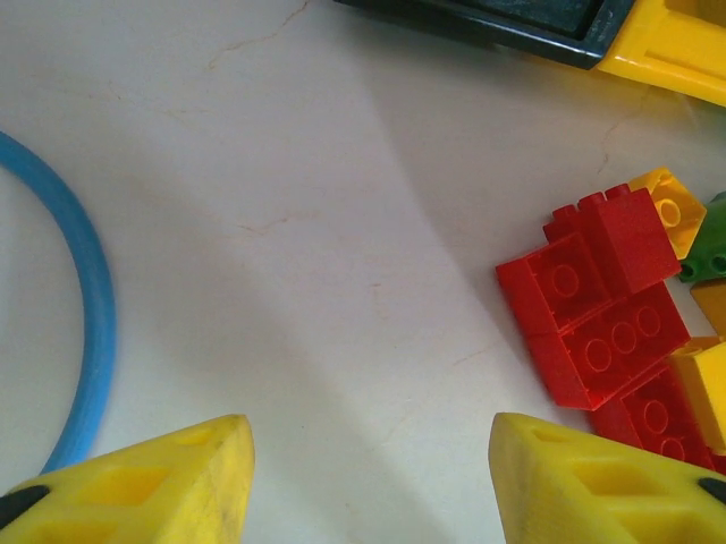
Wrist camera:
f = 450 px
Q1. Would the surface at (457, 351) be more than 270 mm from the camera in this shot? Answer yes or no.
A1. No.

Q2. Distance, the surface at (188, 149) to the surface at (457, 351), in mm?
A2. 127 mm.

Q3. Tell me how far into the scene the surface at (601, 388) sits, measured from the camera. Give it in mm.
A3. 170 mm.

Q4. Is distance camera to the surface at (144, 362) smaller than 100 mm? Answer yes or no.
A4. No.

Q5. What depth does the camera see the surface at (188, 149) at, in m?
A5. 0.160 m.

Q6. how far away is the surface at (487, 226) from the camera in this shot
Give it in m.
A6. 0.194 m.

